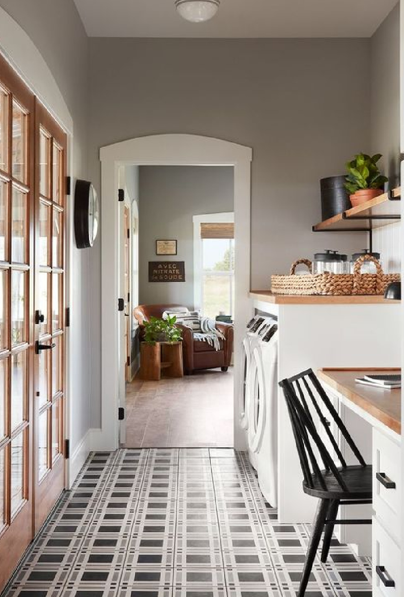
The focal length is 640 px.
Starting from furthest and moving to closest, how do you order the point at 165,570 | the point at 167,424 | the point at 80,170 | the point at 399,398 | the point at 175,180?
the point at 175,180, the point at 167,424, the point at 80,170, the point at 165,570, the point at 399,398

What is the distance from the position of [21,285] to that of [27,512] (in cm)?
101

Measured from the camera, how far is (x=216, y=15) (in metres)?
4.15

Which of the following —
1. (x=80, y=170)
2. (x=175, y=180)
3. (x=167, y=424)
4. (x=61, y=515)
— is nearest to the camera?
(x=61, y=515)

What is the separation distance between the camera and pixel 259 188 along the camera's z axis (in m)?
4.56

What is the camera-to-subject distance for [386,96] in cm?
421

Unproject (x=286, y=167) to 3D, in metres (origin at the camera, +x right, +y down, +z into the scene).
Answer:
(0.61, -0.94, 4.56)

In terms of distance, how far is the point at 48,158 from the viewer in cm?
336

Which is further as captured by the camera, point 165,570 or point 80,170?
point 80,170

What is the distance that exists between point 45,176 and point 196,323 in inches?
214

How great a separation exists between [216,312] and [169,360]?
5.77 feet

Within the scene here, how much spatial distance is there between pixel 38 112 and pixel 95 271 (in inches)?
65.7

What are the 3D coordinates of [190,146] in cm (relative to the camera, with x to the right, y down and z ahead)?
(-8, -108, 453)

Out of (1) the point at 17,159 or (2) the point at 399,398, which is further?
(1) the point at 17,159

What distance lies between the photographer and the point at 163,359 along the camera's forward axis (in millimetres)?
8179

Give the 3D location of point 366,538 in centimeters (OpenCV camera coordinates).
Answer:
(73, 105, 280)

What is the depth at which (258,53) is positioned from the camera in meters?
4.55

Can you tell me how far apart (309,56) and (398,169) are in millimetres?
1188

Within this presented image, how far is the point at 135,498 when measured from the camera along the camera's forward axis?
11.7 ft

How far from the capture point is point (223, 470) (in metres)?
4.10

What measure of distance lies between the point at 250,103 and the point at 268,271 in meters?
1.20

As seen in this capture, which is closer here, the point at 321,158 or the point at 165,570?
the point at 165,570

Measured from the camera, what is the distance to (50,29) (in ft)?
10.9
